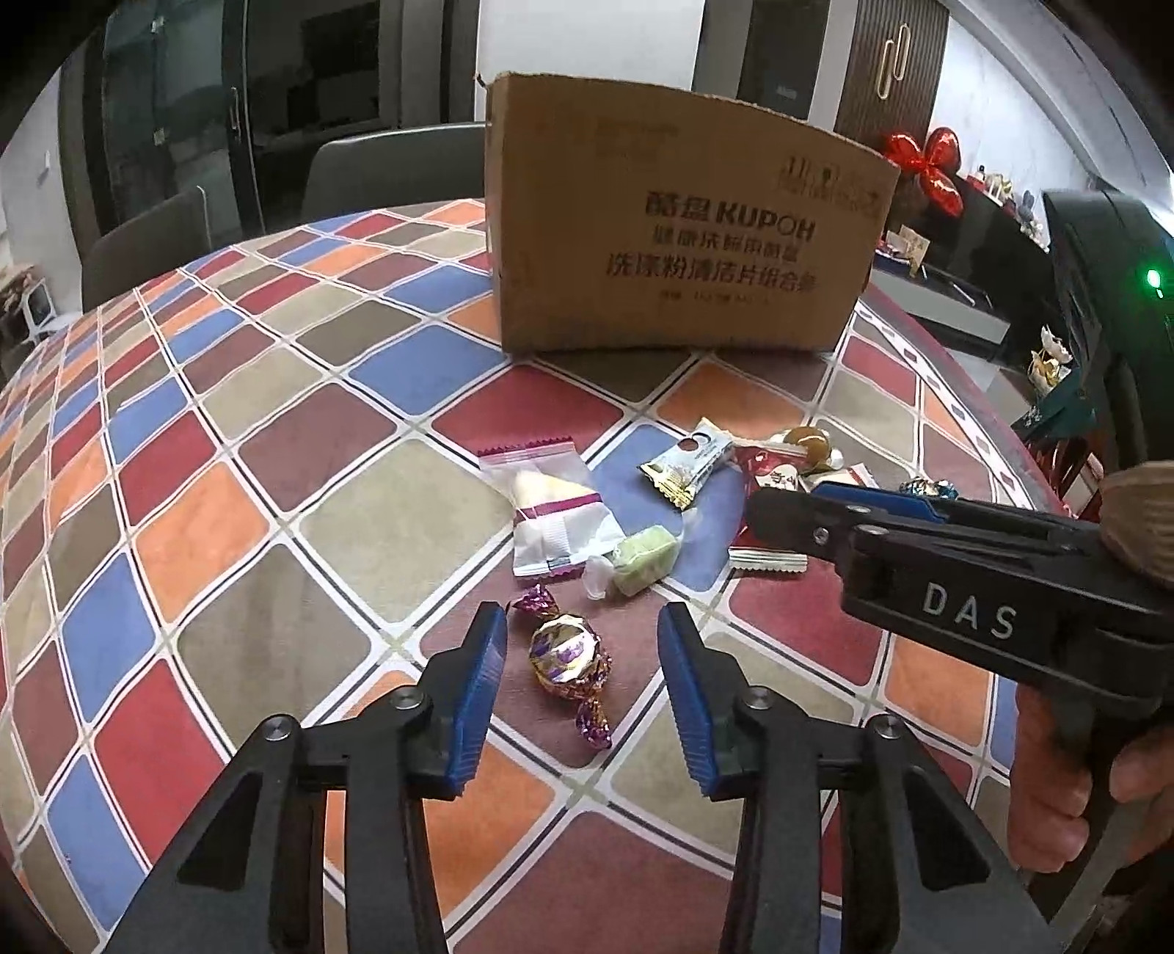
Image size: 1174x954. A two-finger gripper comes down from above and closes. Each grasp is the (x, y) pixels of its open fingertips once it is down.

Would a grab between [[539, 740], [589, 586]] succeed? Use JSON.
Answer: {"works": false, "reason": "blocked"}

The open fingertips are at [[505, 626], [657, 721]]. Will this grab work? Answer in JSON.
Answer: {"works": true}

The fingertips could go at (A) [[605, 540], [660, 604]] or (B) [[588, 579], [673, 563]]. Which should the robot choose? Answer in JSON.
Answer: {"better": "A", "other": "too_narrow"}

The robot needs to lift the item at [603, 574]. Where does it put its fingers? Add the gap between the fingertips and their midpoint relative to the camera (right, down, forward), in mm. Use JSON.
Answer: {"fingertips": [[600, 533], [657, 613]], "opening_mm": 37, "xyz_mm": [16, 25, 155]}

